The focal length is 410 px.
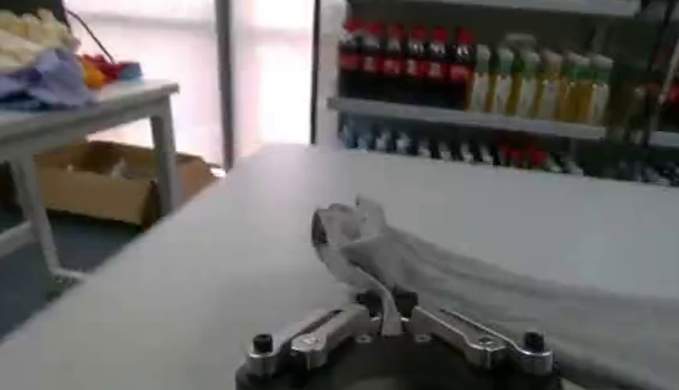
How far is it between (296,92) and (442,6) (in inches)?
32.35

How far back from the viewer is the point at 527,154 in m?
1.348

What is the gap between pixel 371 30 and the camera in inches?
53.79

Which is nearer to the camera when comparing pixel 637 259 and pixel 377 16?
pixel 637 259

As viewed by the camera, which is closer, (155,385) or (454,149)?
(155,385)

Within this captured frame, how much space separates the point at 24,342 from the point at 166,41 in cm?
215.7

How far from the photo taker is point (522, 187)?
53.1cm

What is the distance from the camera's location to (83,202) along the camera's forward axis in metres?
1.912

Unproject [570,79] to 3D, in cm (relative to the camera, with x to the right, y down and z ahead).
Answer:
(72.1, -35.9, 123.5)

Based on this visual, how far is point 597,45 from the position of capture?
1455mm

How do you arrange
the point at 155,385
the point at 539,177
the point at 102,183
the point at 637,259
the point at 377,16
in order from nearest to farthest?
1. the point at 155,385
2. the point at 637,259
3. the point at 539,177
4. the point at 377,16
5. the point at 102,183

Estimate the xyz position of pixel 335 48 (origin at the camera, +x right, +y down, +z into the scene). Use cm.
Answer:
(-1.3, -50.0, 140.6)

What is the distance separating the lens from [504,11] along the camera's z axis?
4.773 feet

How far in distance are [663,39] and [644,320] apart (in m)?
1.096

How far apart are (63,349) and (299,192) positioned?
0.278 meters

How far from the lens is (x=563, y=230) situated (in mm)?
423

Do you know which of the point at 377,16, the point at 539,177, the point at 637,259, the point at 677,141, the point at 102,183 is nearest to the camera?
the point at 637,259

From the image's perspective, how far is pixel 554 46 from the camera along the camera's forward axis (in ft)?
4.882

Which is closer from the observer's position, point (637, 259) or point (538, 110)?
point (637, 259)

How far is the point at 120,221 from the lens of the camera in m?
1.956

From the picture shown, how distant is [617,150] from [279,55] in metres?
1.477

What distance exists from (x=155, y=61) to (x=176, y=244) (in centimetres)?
210.3

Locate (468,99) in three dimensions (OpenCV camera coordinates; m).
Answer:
(0.422, -0.310, 1.311)
